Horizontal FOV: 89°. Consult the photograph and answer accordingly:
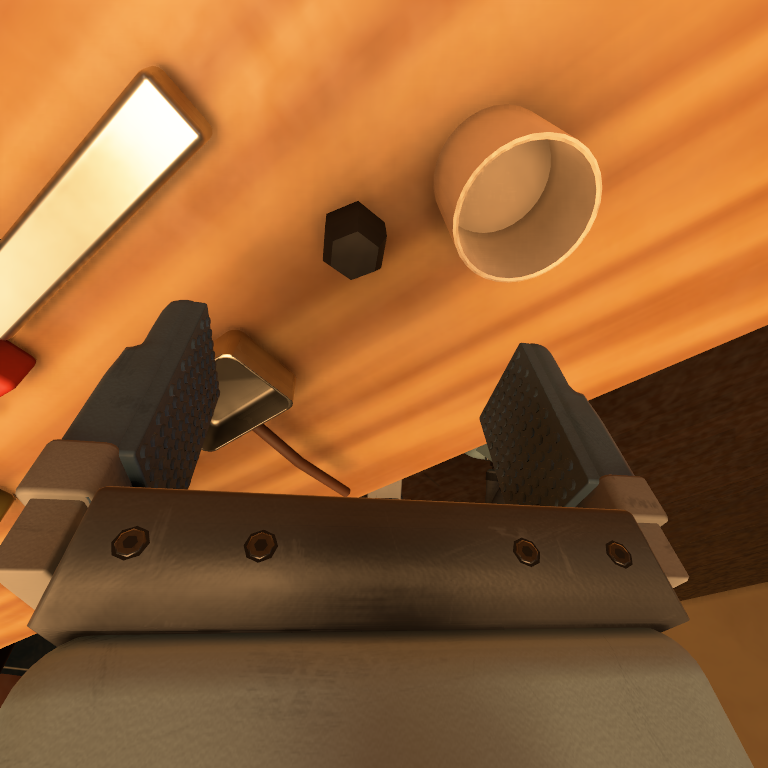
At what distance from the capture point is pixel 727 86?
0.178m

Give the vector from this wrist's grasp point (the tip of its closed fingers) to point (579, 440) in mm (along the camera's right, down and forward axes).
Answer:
(56, 19, -33)

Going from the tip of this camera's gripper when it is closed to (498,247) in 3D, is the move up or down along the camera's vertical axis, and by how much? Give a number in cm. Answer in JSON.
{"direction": "up", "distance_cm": 6.5}

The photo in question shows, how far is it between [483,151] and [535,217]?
2.60 inches

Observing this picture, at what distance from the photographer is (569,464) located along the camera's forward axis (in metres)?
0.096

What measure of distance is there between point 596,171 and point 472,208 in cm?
6.7

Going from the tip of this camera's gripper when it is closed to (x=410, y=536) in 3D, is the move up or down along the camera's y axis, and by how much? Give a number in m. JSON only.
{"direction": "down", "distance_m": 0.030}

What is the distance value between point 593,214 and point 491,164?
58 mm

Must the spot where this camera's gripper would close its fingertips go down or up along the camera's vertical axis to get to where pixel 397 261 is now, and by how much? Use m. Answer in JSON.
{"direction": "up", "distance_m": 0.066}

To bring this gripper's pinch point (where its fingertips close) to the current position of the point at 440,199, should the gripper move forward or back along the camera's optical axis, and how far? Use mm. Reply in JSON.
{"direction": "forward", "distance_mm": 53}

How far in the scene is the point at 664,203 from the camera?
213 millimetres

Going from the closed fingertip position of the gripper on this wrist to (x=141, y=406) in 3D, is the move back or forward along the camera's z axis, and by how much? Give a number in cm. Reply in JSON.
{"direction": "back", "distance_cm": 5.0}

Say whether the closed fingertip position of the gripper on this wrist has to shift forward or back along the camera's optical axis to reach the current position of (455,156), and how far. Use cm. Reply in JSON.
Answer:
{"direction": "forward", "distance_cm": 3.8}

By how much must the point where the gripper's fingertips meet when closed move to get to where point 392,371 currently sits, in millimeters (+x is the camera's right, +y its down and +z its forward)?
(13, -4, 156)

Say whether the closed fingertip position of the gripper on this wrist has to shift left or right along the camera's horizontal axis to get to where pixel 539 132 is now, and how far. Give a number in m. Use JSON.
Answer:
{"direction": "right", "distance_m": 0.062}

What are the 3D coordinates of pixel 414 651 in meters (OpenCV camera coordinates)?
(0.004, 0.036, 0.053)

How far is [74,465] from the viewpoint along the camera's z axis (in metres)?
0.067

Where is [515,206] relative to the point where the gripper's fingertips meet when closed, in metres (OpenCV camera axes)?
(0.076, -0.088, 0.075)

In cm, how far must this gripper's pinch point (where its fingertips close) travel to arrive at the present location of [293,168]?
12.1

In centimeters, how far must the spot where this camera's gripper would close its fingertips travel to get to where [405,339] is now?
14.0
